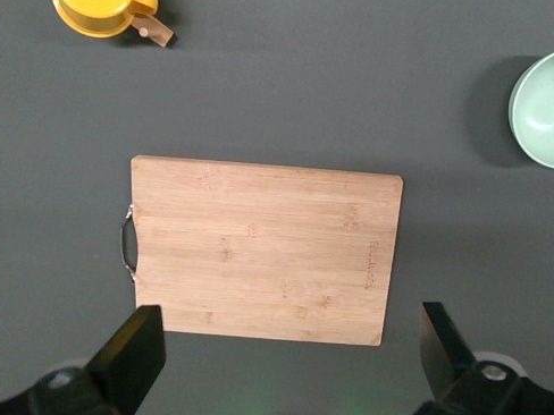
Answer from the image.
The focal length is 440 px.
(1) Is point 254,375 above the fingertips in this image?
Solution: no
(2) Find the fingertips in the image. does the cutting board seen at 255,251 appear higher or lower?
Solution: higher
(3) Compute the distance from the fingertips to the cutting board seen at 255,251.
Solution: about 15.9 in
